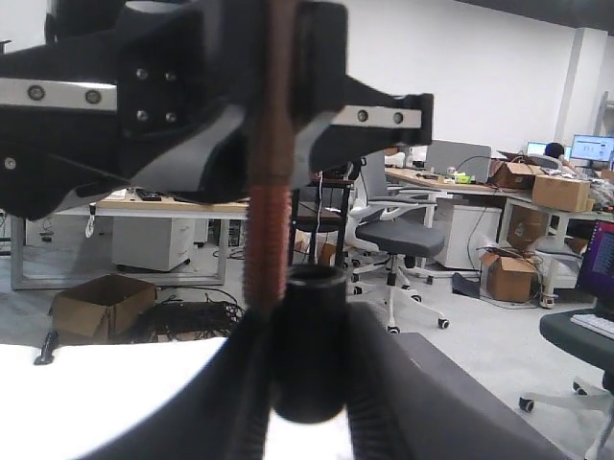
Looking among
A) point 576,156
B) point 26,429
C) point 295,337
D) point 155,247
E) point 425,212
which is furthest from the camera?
point 576,156

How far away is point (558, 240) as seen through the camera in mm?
3251

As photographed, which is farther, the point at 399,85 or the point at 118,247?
the point at 399,85

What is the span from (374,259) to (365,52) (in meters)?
2.538

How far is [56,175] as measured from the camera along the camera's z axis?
0.169 metres

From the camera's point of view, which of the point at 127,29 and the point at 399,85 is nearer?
the point at 127,29

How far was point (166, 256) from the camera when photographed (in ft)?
10.193

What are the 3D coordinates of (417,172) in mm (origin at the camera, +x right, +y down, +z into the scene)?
(946, -307, 4040)

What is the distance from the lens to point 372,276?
331.0 centimetres

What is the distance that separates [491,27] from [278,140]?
5525mm

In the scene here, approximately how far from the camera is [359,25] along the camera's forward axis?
4.848 meters

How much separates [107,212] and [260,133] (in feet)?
5.647

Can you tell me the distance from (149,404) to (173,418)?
0.554m

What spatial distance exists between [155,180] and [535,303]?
142.29 inches

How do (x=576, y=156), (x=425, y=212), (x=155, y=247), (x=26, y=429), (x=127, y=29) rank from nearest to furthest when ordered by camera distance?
(x=127, y=29), (x=26, y=429), (x=155, y=247), (x=425, y=212), (x=576, y=156)

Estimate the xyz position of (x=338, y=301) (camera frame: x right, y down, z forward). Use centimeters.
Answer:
(0.7, 2.1, 10.6)

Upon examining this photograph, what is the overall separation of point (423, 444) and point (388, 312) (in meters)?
2.784

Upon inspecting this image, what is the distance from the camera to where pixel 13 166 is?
164mm

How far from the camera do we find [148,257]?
3.122 m

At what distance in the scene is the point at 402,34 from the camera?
4.892 m

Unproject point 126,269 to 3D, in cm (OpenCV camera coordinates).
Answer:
(-120.8, 40.7, 313.1)

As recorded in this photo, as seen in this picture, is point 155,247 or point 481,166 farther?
point 481,166

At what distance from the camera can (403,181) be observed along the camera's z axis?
375.7 cm
